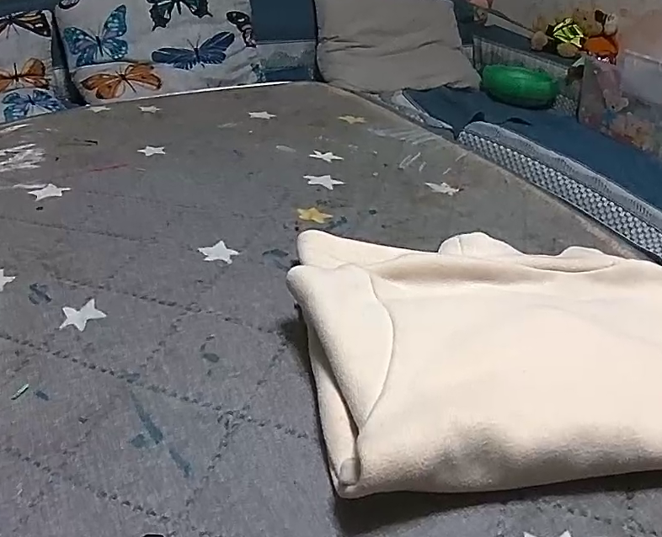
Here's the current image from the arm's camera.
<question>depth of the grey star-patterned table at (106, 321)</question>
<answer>28.4 centimeters</answer>
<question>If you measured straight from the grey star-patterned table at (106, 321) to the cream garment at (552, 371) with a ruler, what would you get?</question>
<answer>20.1 centimeters</answer>
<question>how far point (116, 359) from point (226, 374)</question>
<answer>5.1 centimeters</answer>
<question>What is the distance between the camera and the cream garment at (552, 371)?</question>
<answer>23.6 centimeters</answer>
